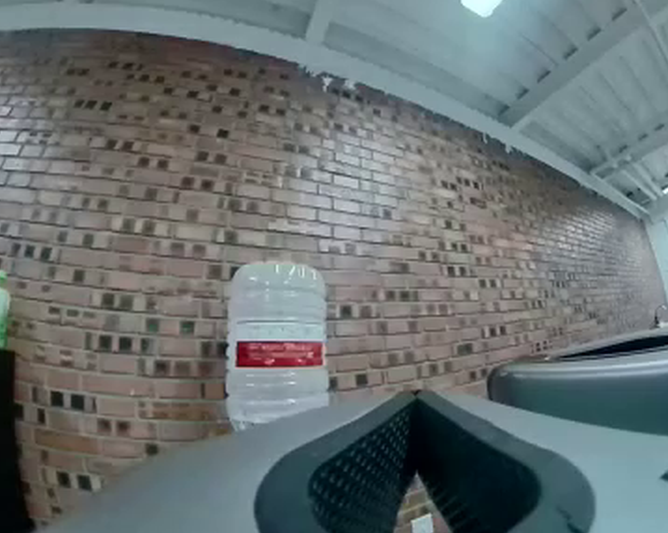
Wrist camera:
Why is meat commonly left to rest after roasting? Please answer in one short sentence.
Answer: Resting helps the meat retain its juices when it is carved.
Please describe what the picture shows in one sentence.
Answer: The picture shows a large clear plastic bottle with a red label in front of a brick wall, with dark gripper fingers in the foreground and a white ceiling above.
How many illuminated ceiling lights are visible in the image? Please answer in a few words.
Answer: One ceiling light
Based on this photo, what's the distance between the bottle at <277, 343> and pixel <178, 157>? (Unit: centimetres) Just the number.
Answer: 86.1
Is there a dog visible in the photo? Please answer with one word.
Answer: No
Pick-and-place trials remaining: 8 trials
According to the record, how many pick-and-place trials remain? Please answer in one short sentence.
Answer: There are 8 pick-and-place trials remaining.
In terms of distance to the camera, which is greater: the bottle at <277, 343> or pixel <396, 412>?
Answer: bottle at <277, 343>
